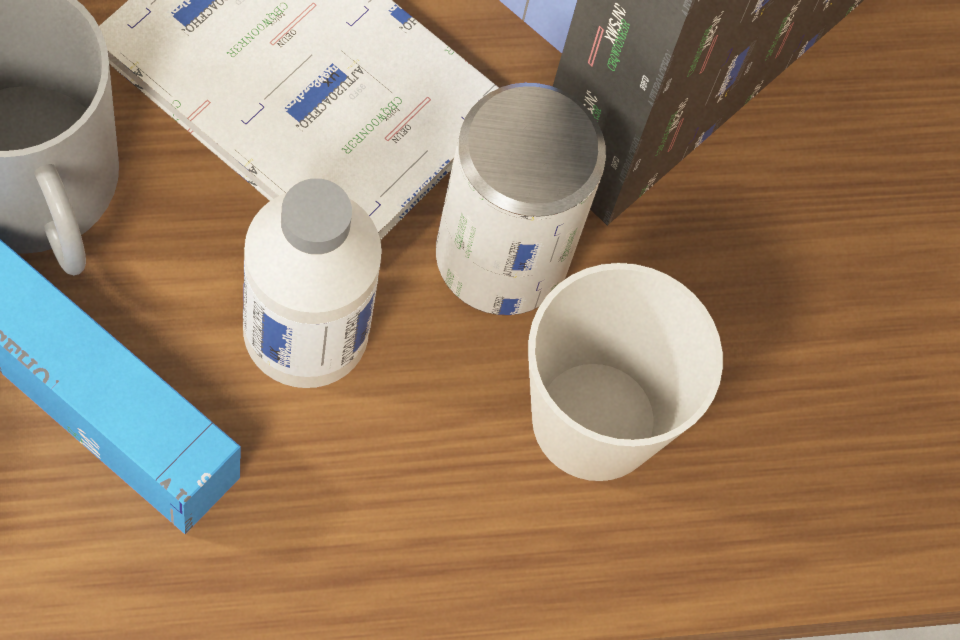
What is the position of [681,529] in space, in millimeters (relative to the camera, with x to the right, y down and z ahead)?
(95, 99, 1045)

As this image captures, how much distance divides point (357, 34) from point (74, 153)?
0.600 feet

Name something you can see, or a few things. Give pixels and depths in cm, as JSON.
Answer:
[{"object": "can", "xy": [518, 197], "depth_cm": 96.6}, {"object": "cup", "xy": [619, 368], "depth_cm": 106.7}]

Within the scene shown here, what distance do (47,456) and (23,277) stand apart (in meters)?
0.09

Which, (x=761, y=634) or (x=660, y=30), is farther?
(x=761, y=634)

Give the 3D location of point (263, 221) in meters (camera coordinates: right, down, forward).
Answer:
(-0.095, -0.043, 0.969)

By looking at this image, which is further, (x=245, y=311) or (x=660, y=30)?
(x=245, y=311)

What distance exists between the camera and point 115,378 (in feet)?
3.26

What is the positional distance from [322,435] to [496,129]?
0.17m

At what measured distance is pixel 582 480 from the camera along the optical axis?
1049 millimetres

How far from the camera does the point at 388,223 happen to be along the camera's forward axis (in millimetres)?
1085

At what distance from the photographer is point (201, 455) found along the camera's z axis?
0.98 meters

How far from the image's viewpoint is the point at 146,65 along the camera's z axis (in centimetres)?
109.3

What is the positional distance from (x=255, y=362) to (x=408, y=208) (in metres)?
0.11

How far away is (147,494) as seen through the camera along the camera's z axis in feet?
3.32

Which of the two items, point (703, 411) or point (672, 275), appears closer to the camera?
point (703, 411)

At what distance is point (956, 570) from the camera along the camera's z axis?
105.2 cm

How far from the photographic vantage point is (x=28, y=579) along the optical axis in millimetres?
1003
